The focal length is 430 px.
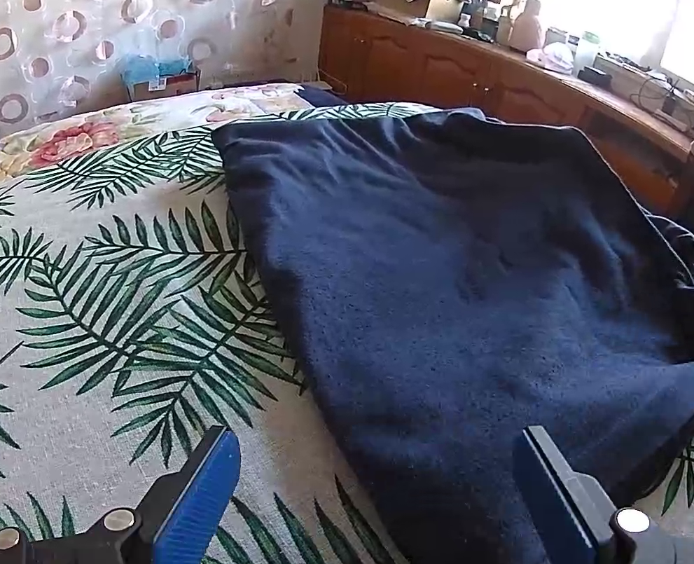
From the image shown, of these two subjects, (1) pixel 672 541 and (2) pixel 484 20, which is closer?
(1) pixel 672 541

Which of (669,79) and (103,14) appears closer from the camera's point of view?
(669,79)

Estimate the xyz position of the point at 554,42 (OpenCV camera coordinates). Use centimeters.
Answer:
(71.2, -87.5, 123.9)

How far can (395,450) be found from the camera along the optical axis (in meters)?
0.140

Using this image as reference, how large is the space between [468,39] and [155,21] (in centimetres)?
128.6

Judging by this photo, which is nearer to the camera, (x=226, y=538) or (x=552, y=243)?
(x=226, y=538)

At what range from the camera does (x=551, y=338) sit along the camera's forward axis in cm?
18.5

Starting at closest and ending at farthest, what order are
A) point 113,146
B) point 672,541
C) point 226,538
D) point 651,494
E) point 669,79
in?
point 672,541 < point 226,538 < point 651,494 < point 113,146 < point 669,79

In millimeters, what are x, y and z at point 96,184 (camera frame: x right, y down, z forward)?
(-182, -74, 272)

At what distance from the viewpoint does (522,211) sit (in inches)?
10.17

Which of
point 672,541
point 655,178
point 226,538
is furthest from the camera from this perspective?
point 655,178

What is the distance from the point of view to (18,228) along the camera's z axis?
22.8 centimetres

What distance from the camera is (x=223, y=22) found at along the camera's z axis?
1635 millimetres

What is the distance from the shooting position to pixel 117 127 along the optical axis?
3.288ft

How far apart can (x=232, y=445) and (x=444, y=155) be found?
26.5 cm

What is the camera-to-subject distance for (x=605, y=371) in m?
0.171

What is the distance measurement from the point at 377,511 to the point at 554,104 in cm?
130.4

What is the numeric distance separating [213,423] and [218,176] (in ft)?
0.621

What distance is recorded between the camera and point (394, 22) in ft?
5.012

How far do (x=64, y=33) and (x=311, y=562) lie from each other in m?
1.998

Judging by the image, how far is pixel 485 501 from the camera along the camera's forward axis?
4.80 inches

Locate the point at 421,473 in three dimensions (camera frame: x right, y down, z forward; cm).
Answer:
(2.4, 6.4, 13.2)

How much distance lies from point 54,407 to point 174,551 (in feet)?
0.377
